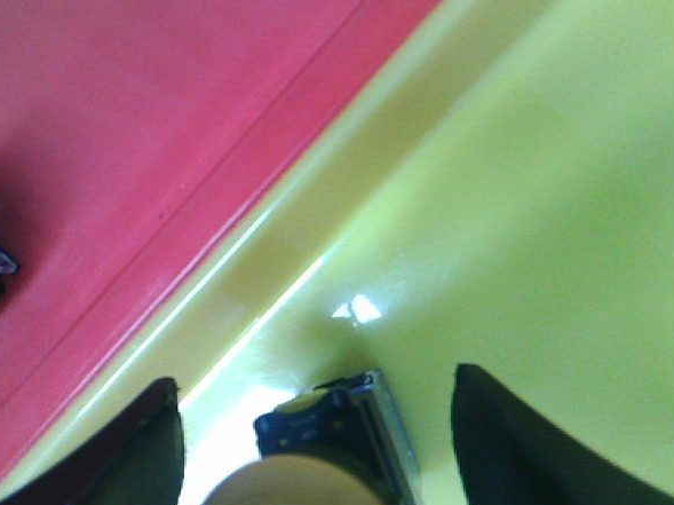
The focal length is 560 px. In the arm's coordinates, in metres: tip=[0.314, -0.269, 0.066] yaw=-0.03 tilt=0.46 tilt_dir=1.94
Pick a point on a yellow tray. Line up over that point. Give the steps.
Yellow tray: pixel (483, 214)
Going straight down, the gripper lands at: (331, 409)
Gap right in the image ≈ 0.037 m
Gap up in the image ≈ 0.046 m
Image right, in the arm's axes = (cos(yaw), sin(yaw)) = (cos(-0.03), sin(-0.03)) = (1.000, -0.030)
Image up, in the arm's axes = (-sin(yaw), cos(yaw)) = (0.030, 1.000)
Move = gap right × image right + gap up × image up = 0.037 × (1.000, -0.030) + 0.046 × (0.030, 1.000) = (0.038, 0.045) m
Goal = tip + move = (0.314, -0.269) + (0.038, 0.045) = (0.352, -0.224) m
Distance to move = √(0.038² + 0.045²) = 0.059 m
Lined up already (within 0.02 m)? 0.059 ≥ 0.02, so no
